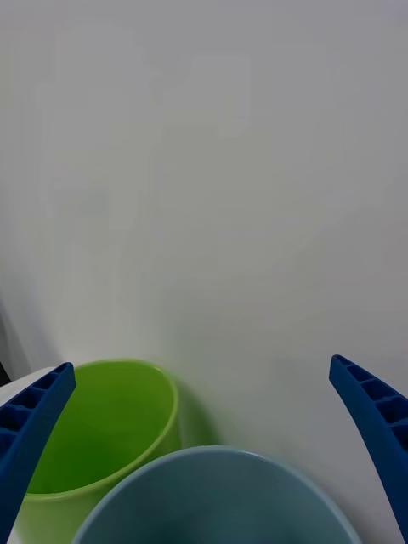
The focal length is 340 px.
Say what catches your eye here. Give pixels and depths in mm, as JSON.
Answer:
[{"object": "lime green bin", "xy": [102, 434], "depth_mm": 387}]

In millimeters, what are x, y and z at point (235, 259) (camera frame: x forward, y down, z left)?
(241, -11, -25)

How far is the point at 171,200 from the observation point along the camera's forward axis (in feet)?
0.908

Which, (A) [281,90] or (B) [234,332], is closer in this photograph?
(A) [281,90]

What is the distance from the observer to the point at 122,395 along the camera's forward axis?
14.88 inches

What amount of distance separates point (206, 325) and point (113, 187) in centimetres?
17.2

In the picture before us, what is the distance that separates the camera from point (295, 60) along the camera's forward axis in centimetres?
16.8

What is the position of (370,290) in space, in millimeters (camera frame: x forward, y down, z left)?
(172, 8, -88)

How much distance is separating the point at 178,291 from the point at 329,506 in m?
0.191

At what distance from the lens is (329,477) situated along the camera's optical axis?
0.230 m

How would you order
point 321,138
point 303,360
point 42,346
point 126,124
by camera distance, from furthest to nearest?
point 42,346, point 126,124, point 303,360, point 321,138

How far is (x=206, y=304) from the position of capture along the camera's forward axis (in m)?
0.281

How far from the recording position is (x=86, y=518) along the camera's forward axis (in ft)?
0.670

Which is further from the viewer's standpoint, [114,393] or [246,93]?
[114,393]

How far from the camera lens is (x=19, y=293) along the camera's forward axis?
0.826m

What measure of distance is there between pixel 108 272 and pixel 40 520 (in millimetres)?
253

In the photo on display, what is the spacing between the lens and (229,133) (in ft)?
0.695

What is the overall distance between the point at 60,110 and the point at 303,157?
1.081 feet
